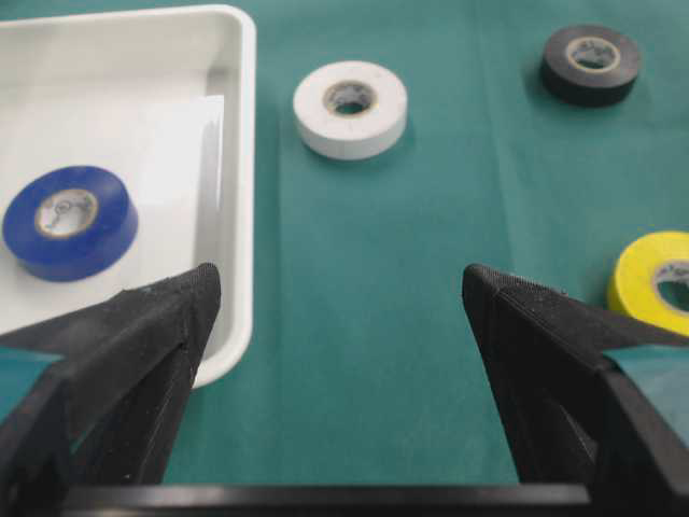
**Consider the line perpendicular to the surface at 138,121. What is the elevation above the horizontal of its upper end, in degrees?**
89

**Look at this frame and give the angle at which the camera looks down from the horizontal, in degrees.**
56

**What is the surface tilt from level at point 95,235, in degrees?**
3

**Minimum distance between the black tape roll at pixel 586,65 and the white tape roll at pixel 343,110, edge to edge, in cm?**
9.9

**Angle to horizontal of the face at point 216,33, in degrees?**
74

